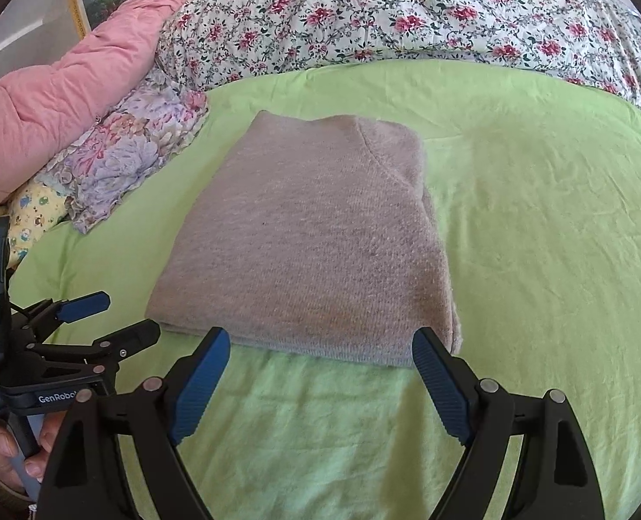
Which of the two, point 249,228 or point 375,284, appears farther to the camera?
point 249,228

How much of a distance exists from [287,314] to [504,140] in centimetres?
34.5

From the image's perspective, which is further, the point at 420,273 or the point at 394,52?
the point at 394,52

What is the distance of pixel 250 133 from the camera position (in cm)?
28.8

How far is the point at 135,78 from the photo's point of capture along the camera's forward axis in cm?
45.0

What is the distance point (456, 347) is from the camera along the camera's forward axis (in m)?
0.134

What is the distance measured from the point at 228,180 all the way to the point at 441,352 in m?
0.219

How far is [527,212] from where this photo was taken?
0.189 metres

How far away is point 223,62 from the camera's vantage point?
0.481 meters

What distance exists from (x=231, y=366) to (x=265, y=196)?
13.0 cm

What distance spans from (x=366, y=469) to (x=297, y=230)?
157 mm

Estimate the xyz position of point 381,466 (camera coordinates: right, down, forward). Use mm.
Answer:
(34, 114, 112)

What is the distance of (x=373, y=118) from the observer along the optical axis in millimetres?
378

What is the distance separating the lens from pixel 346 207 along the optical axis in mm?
175

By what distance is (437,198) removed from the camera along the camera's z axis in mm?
247

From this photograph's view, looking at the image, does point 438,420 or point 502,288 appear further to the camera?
point 502,288

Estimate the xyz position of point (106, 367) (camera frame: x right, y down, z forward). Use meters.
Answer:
(-0.113, 0.057, 0.099)
